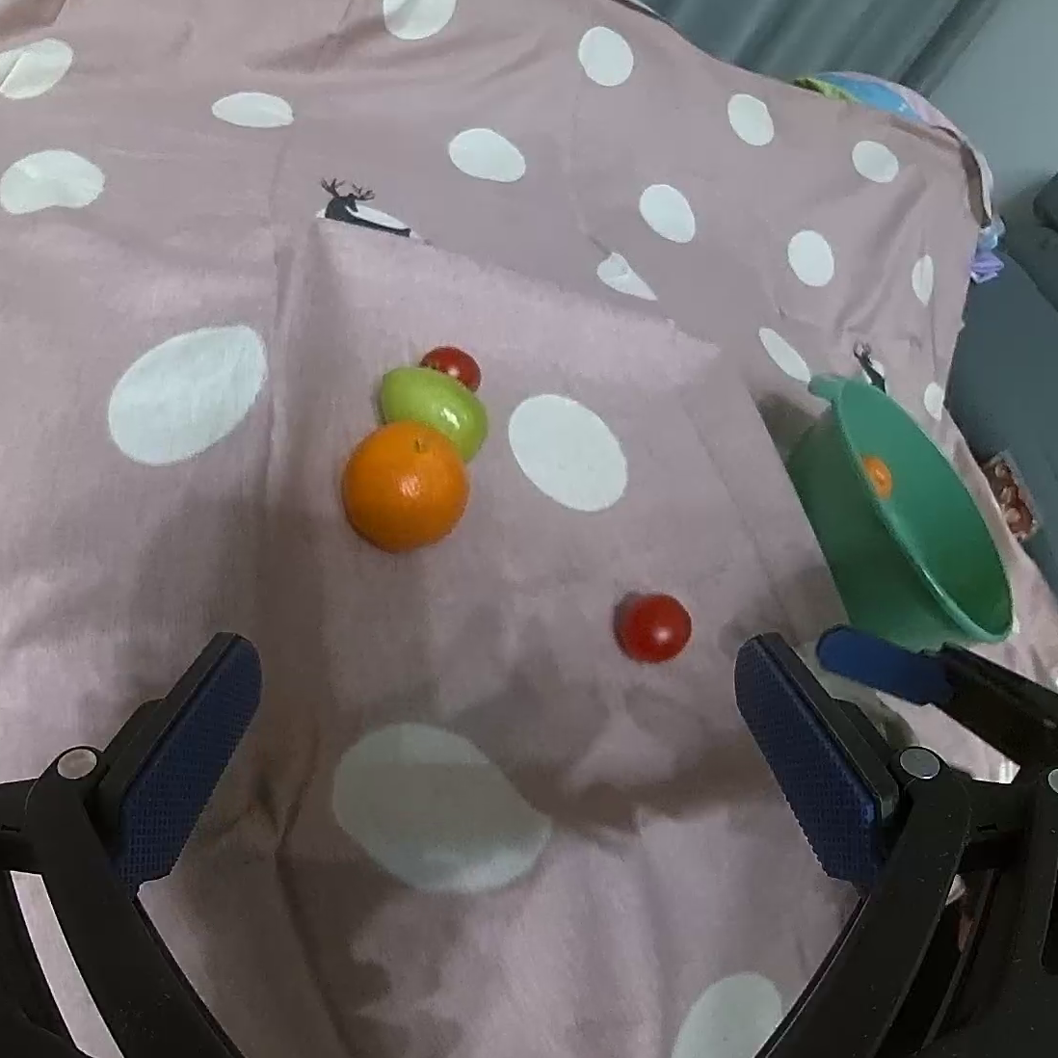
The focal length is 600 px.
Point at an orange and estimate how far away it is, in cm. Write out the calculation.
Pixel: (407, 476)
Endpoints: (343, 502), (465, 468)
Size in the image = sqrt((465 - 343)**2 + (502 - 468)**2) = 127 px
Actual size ~ 4.4 cm
Distance from the camera = focal length * actual size / size in the image = 600 * 4.4 / 127 = 20.8 cm
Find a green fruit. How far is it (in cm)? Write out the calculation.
Pixel: (417, 394)
Endpoints: (381, 381), (487, 433)
Size in the image = sqrt((487 - 381)**2 + (433 - 381)**2) = 118 px
Actual size ~ 4.9 cm
Distance from the camera = focal length * actual size / size in the image = 600 * 4.9 / 118 = 24.9 cm
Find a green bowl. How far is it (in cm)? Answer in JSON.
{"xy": [915, 564], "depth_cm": 24.2}
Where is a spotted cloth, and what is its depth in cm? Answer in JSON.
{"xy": [69, 332], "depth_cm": 20.1}
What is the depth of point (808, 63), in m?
0.950
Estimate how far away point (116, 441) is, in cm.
18.5
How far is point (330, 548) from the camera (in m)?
0.208
